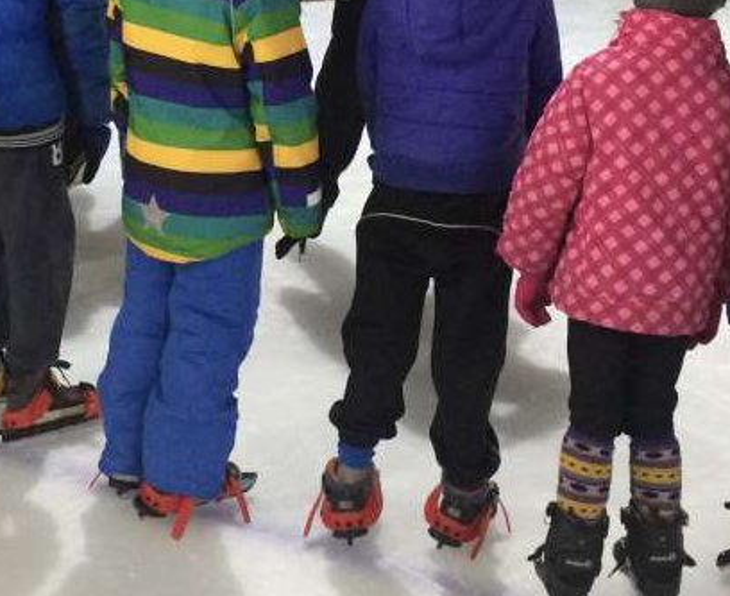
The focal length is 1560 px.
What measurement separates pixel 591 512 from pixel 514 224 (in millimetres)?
437

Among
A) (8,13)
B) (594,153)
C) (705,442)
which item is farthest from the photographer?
(705,442)

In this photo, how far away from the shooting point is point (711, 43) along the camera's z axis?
210cm

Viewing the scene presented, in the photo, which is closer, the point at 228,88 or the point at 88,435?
the point at 228,88

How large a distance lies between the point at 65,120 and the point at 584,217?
989 mm

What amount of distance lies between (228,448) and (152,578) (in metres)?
0.27

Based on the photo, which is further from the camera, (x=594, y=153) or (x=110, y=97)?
(x=110, y=97)

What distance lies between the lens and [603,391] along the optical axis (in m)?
2.25

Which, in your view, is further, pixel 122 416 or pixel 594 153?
pixel 122 416

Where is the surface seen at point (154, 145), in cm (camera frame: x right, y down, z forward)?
(-32, -23, 238)

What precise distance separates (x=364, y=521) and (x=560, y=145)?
0.76m

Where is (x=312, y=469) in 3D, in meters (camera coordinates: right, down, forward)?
(-0.09, 0.30, 2.81)

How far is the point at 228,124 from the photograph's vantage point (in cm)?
234

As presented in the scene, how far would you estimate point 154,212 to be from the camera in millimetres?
2399

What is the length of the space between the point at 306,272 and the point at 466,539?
1.41 meters

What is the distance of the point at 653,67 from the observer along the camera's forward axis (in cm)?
208

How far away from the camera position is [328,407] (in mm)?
3085

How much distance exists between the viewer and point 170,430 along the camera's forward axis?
251cm

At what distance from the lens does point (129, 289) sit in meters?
2.51

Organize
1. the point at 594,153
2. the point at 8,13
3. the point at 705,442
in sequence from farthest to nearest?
the point at 705,442 > the point at 8,13 > the point at 594,153

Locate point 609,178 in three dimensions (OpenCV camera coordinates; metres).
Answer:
(0.33, -0.16, 2.11)

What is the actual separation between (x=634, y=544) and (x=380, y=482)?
521 mm

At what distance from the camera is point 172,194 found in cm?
238
